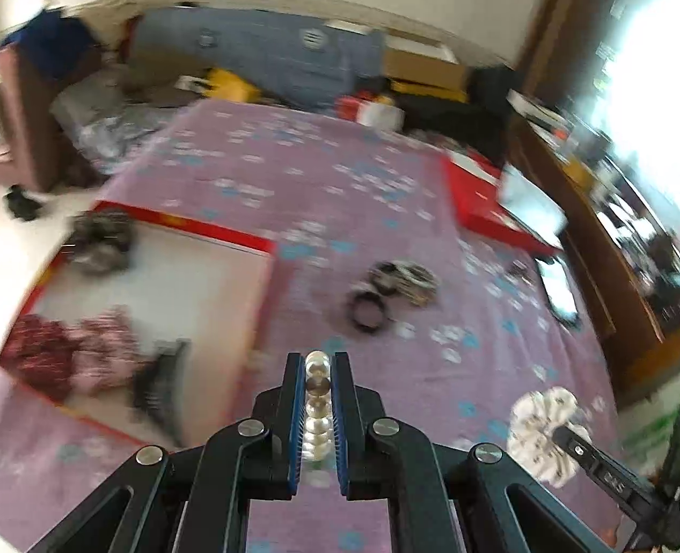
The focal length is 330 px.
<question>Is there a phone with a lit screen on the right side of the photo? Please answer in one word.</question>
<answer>Yes</answer>
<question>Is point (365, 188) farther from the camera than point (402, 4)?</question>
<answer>No</answer>
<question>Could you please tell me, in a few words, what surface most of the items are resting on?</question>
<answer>A purple flower-patterned cloth</answer>
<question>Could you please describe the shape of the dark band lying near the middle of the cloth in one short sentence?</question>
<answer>It is round, like a ring.</answer>
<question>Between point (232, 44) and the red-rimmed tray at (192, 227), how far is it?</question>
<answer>1.503 metres</answer>
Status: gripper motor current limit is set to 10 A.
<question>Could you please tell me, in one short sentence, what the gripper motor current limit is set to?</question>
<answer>The gripper motor current limit is set to 10 A.</answer>
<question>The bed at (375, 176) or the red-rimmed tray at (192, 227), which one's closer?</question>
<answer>The red-rimmed tray</answer>
